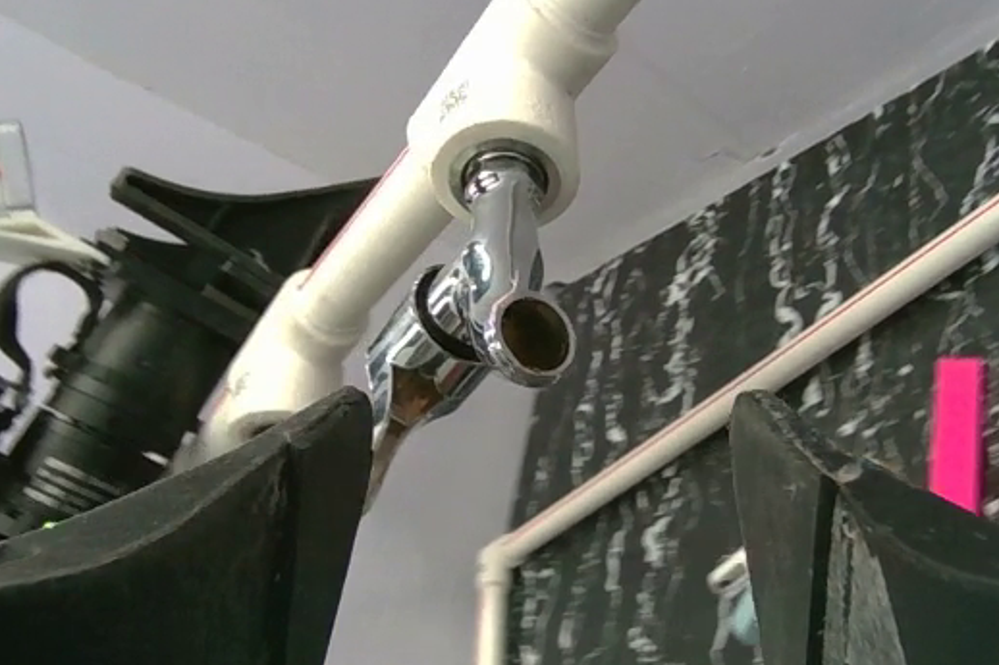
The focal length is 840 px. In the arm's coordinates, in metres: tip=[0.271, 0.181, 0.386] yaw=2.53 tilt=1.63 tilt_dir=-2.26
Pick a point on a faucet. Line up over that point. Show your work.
Faucet: pixel (473, 328)
Where the gripper would land: right of the image
Gap right in the image ~ -0.013 m
Gap up in the image ~ 0.024 m
Image right, in the arm's axes = (cos(yaw), sin(yaw)) = (cos(2.53), sin(2.53)) = (-0.819, 0.574)
Image up, in the arm's axes = (-sin(yaw), cos(yaw)) = (-0.574, -0.819)
Move = gap right * image right + gap up * image up = -0.013 * (-0.819, 0.574) + 0.024 * (-0.574, -0.819) = (-0.003, -0.027) m
Target = tip + move = (0.271, 0.181) + (-0.003, -0.027) = (0.268, 0.154) m
Distance to move = sqrt((-0.003)**2 + (-0.027)**2) = 0.027 m
Lined up before moving (within 0.02 m)? 0.027 >= 0.02, so no
